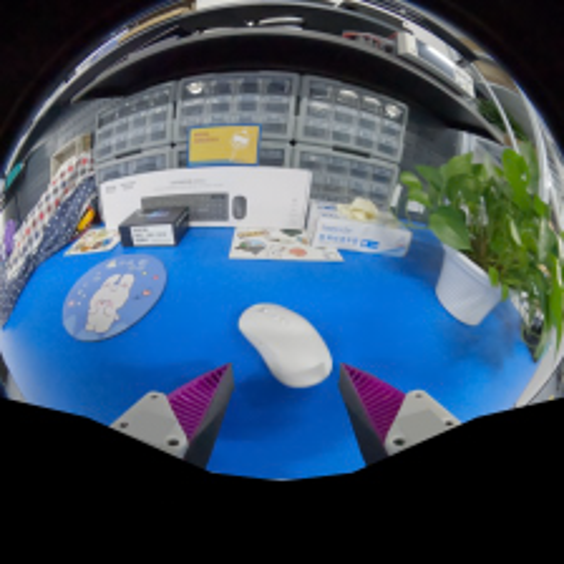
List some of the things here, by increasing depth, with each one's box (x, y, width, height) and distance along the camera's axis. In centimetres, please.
- white computer mouse: [239, 302, 93, 86], 20.8 cm
- round blue mouse pad: [63, 254, 103, 88], 27.5 cm
- yellow card: [189, 126, 73, 40], 36.3 cm
- small black box: [118, 206, 71, 41], 36.6 cm
- clear plastic drawer cabinet: [297, 76, 111, 85], 38.2 cm
- clear plastic drawer cabinet: [96, 146, 75, 40], 41.2 cm
- white and blue box: [307, 201, 106, 56], 41.4 cm
- sticker sheet: [229, 227, 113, 35], 43.0 cm
- white keyboard box: [98, 166, 214, 63], 44.1 cm
- clear plastic drawer cabinet: [171, 141, 121, 28], 44.1 cm
- clear plastic drawer cabinet: [295, 144, 103, 68], 48.1 cm

